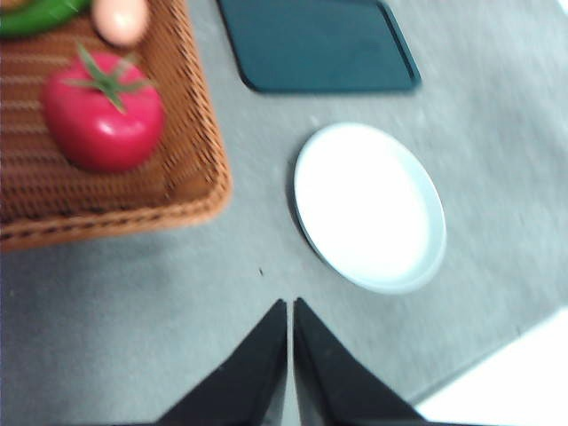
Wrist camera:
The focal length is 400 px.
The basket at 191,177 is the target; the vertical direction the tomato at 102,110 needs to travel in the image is down.
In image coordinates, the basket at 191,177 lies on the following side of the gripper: left.
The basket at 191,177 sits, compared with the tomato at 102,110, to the right in the photo.
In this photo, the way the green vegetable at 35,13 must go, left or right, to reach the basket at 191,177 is right.
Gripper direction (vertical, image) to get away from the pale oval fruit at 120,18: down.
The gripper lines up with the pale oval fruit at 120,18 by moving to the left.
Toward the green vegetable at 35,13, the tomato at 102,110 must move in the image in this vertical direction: up.
